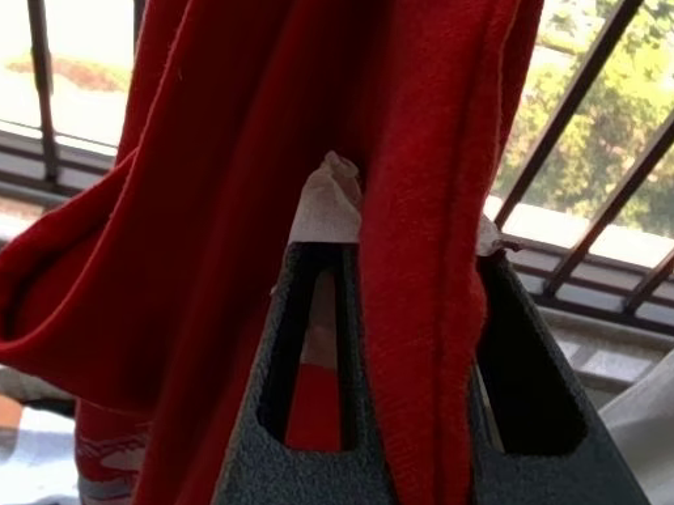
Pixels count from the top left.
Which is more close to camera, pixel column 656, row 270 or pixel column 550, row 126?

pixel column 550, row 126

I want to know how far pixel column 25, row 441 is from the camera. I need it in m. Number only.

1.01

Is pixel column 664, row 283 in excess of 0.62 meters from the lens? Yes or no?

Yes

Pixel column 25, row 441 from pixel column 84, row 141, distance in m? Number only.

0.45

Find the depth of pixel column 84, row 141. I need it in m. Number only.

1.24

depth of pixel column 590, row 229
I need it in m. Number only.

1.23

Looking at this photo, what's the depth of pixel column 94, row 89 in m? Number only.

1.16

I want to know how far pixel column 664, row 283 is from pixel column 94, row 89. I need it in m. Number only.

0.89

